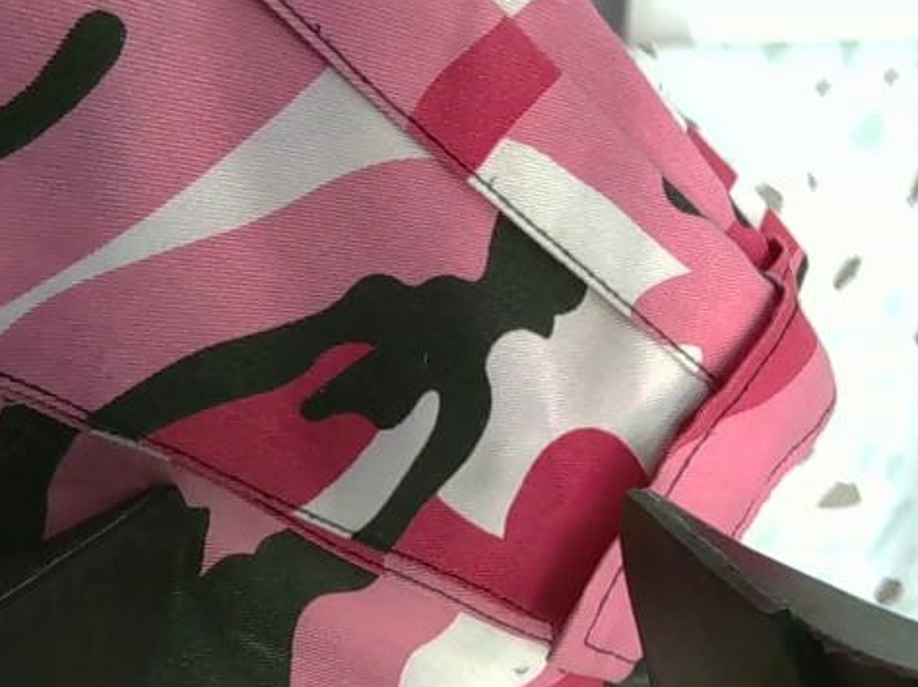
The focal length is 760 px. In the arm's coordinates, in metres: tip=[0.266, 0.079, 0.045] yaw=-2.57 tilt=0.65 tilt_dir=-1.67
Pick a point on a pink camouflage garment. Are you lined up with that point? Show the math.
Pink camouflage garment: pixel (301, 218)
Where the gripper would land, going straight down: (384, 491)
Gap right in the image ≈ -0.015 m
Gap up in the image ≈ 0.056 m
Image right, in the arm's axes = (cos(yaw), sin(yaw)) = (cos(-2.57), sin(-2.57)) = (-0.841, -0.541)
Image up, in the arm's axes = (-sin(yaw), cos(yaw)) = (0.541, -0.841)
Move = gap right × image right + gap up × image up = -0.015 × (-0.841, -0.541) + 0.056 × (0.541, -0.841) = (0.043, -0.039) m
New position = tip + move = (0.266, 0.079) + (0.043, -0.039) = (0.309, 0.040) m
Distance to move = √(0.043² + (-0.039)²) = 0.058 m
Lined up (within 0.02 m)? 0.058 ≥ 0.02, so no
